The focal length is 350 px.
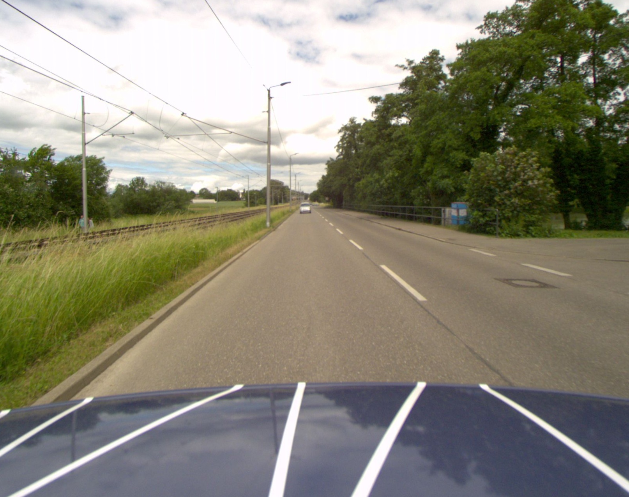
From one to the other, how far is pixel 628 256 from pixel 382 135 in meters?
23.7

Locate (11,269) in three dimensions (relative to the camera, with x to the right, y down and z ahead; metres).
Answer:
(-3.77, 0.26, 4.35)

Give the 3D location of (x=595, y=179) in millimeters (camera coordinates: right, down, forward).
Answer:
(19847, -4986, 25379)

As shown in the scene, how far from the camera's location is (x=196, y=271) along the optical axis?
27.7 ft

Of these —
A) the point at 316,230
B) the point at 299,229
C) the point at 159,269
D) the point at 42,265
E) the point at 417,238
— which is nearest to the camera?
the point at 42,265

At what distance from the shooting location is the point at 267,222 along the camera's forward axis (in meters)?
22.0

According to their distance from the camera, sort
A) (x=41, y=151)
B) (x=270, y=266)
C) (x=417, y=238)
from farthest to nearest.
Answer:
(x=41, y=151), (x=417, y=238), (x=270, y=266)

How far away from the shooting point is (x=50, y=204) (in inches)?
1071

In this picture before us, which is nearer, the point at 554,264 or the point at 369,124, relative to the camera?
the point at 554,264

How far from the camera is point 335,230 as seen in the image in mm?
19984

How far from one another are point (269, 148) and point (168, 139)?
6.49 m

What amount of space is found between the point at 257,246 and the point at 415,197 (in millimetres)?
17778

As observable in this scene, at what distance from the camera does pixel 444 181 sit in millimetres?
21670

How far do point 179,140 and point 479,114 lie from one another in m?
18.1

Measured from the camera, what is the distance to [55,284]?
4212mm

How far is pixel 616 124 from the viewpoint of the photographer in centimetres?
2681

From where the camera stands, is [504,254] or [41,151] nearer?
[504,254]

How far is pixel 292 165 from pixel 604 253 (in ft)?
149

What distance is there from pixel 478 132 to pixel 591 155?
36.0ft

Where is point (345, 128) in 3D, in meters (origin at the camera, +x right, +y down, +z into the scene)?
(5.47, -21.04, 60.06)

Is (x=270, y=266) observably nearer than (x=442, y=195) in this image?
Yes

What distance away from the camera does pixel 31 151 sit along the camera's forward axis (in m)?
27.5

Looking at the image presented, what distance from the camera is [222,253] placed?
11.0 metres
